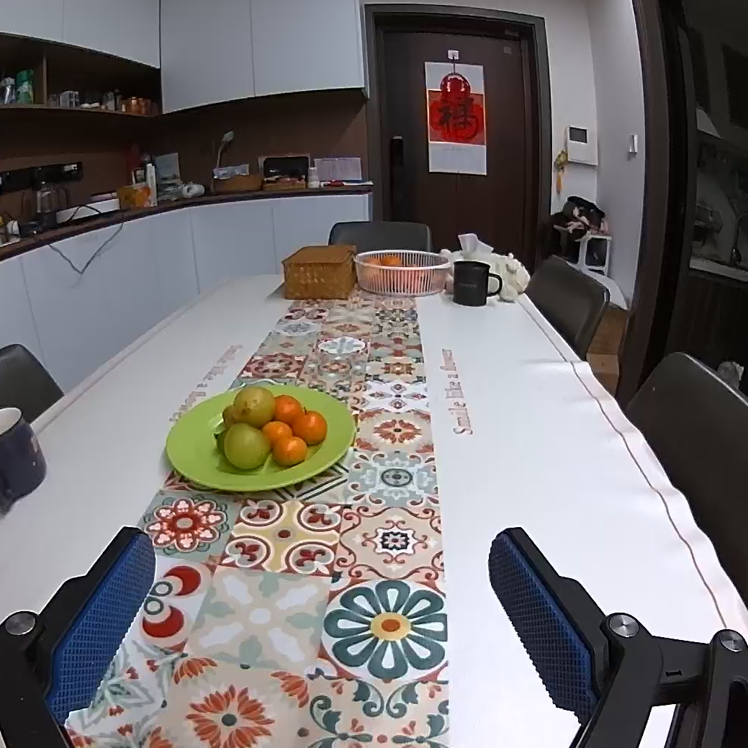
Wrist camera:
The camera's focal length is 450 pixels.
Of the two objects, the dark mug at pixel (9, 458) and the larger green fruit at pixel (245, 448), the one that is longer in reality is the dark mug.
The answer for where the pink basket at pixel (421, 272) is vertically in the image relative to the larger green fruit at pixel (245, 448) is up.
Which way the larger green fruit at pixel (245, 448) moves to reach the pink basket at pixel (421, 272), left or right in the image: right.
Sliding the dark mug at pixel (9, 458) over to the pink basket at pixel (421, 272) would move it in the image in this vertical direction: up.
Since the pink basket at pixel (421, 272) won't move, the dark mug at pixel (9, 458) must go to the right in the image to meet it.
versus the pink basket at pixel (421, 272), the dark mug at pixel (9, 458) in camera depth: closer
